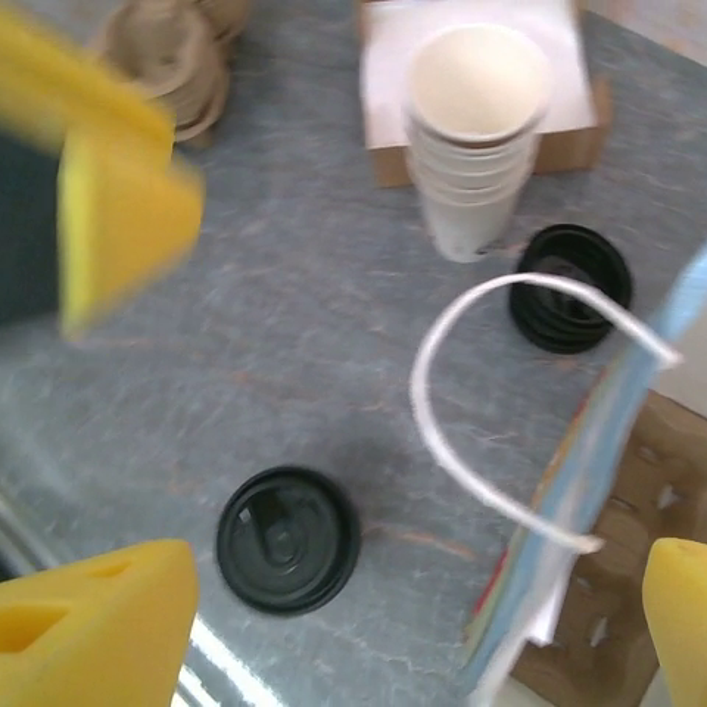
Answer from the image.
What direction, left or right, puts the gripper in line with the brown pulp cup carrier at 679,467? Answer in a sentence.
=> To bring the tool in line with the brown pulp cup carrier at 679,467, nudge it right.
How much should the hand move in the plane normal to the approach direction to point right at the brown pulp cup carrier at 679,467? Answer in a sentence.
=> To center the brown pulp cup carrier at 679,467 on the tool axis, the gripper moves 7.4 in right and 7.3 in down.
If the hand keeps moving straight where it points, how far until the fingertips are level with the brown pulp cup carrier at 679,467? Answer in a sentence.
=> For the fingertips to be even with the brown pulp cup carrier at 679,467, the arm must advance 10.5 in.
